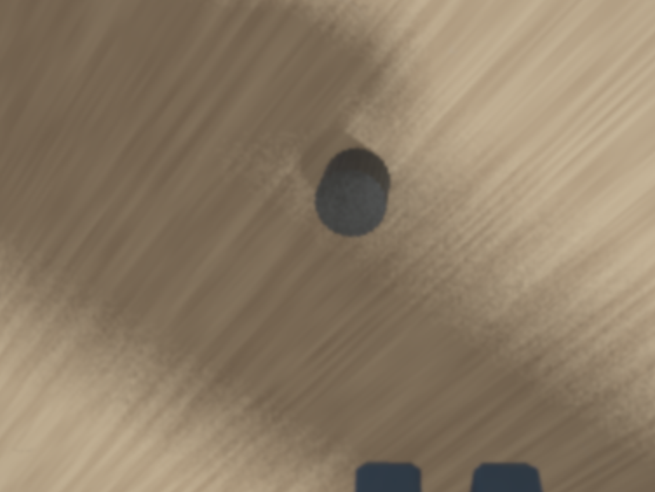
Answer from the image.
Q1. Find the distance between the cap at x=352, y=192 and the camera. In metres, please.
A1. 0.193 m from the camera.

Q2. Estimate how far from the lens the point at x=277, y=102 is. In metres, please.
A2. Depth: 0.206 m.

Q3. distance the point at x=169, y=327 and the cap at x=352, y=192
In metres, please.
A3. Straight line: 0.104 m.

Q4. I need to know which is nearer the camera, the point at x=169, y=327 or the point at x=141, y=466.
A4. The point at x=169, y=327.

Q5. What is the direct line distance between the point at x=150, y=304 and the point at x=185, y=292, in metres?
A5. Straight line: 0.016 m.

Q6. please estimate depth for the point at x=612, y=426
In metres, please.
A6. The camera is 0.244 m from the point at x=612, y=426.

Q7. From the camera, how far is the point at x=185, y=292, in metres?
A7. The depth is 0.244 m.

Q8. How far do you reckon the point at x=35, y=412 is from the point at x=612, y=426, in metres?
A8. It's about 0.248 m.

